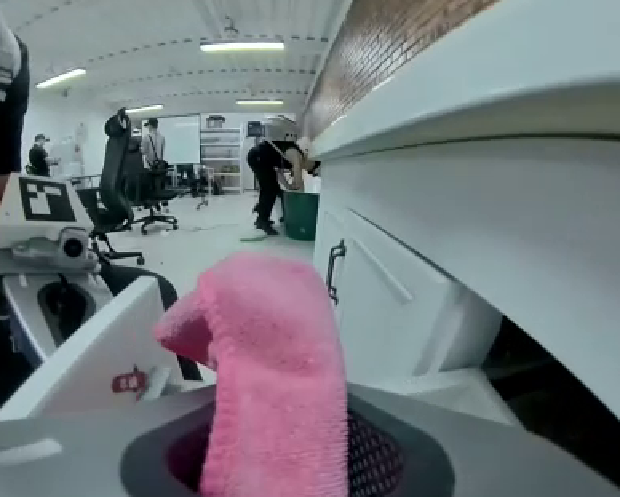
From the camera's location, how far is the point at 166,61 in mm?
3383

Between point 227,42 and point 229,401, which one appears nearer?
point 229,401

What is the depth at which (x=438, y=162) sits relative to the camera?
0.571ft

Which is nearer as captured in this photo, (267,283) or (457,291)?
(267,283)

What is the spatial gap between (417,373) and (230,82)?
566.0cm

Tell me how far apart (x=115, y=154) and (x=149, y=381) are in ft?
8.332

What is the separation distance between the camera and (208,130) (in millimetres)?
4617

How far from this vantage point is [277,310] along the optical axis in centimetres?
8.8

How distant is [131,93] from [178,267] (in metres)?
4.813

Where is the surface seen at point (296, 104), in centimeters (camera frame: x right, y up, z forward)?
(-26.8, 324.3, 501.0)

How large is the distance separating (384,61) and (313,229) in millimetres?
1664

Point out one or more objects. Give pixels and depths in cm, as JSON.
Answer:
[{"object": "cloth", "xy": [270, 382], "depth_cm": 6.7}]

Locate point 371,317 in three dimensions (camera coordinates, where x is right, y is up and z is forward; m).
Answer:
(0.082, -0.090, 0.306)

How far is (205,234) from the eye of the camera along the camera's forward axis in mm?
2721

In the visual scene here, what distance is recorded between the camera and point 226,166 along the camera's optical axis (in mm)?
4948

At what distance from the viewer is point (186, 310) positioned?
0.310 ft

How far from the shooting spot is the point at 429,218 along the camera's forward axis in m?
0.189

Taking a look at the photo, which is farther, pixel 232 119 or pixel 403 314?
pixel 232 119
